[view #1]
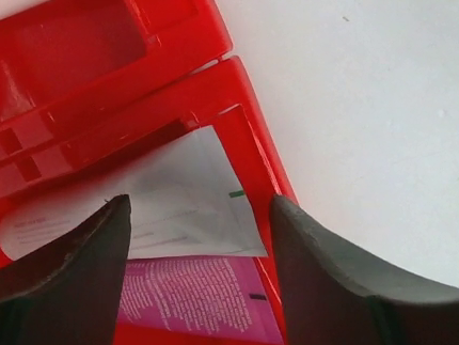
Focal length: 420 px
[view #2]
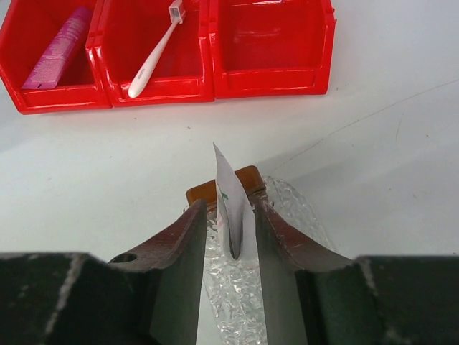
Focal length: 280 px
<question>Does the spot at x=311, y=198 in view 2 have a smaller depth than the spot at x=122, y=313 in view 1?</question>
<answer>no</answer>
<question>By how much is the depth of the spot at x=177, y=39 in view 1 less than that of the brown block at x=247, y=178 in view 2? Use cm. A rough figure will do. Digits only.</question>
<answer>10</answer>
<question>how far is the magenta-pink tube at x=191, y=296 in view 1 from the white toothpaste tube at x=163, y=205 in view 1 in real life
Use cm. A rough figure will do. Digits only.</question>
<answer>4</answer>
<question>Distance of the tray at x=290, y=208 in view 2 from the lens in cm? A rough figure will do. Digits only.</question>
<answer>28</answer>
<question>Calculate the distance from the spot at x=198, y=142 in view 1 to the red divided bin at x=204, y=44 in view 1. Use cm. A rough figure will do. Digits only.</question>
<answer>3</answer>
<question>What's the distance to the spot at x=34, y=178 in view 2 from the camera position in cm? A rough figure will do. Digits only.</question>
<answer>34</answer>
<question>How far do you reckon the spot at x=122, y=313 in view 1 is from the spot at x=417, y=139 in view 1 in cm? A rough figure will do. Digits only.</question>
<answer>15</answer>
